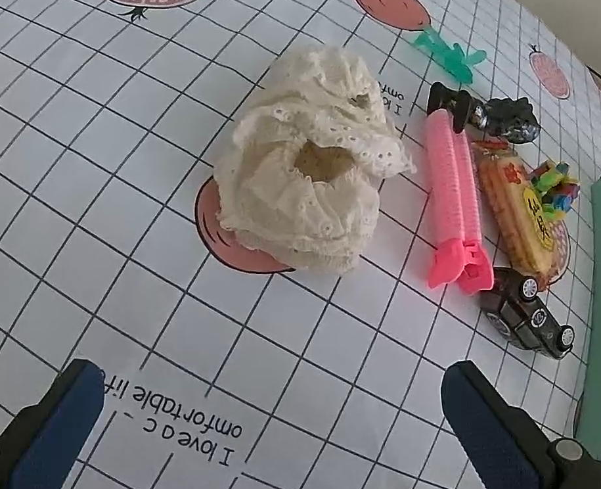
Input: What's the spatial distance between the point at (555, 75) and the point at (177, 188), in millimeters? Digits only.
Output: 400
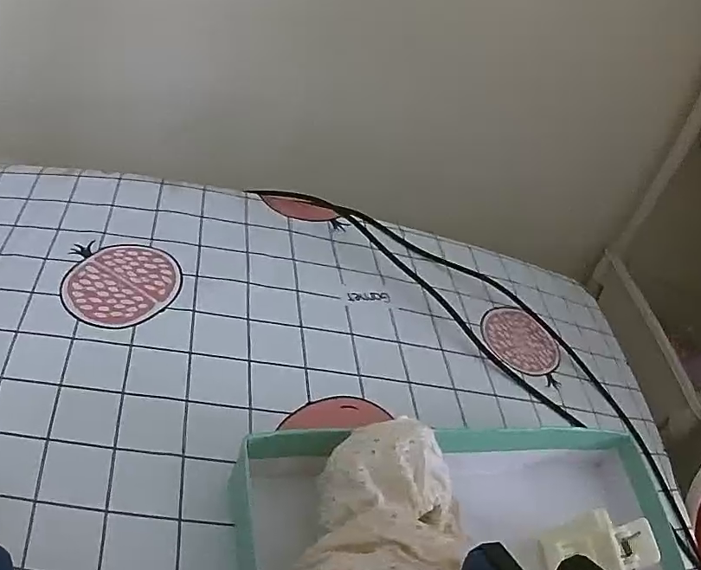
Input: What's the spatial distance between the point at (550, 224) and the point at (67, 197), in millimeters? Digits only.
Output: 434
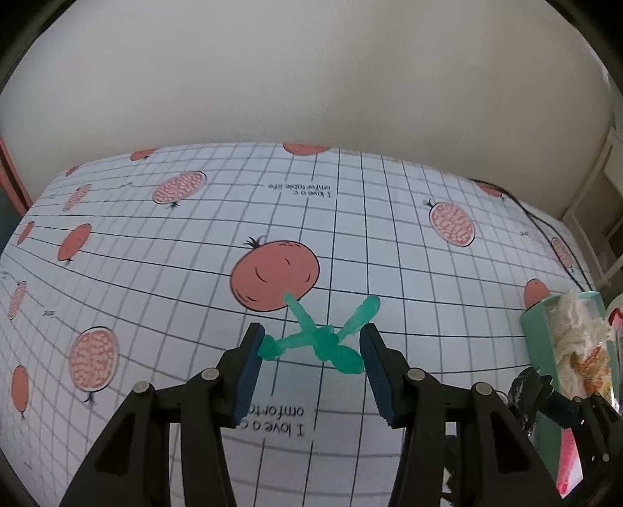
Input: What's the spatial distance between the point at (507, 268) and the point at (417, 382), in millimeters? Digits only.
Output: 221
